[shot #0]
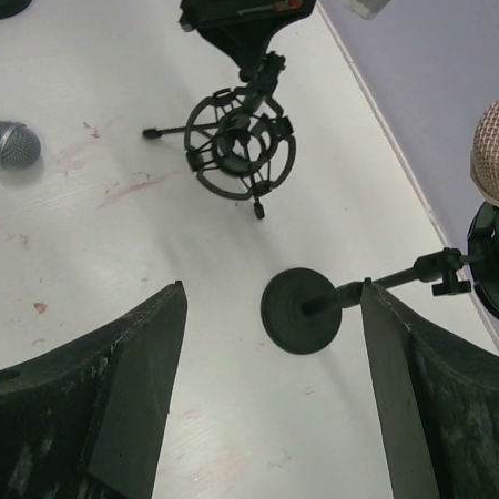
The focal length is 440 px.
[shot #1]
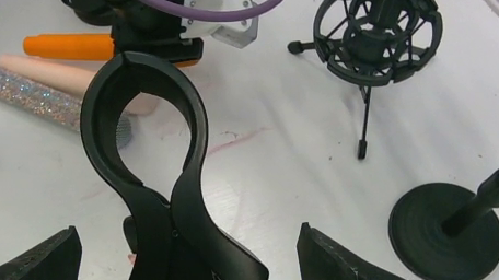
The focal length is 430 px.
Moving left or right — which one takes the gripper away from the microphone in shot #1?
left
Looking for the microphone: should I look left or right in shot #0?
left
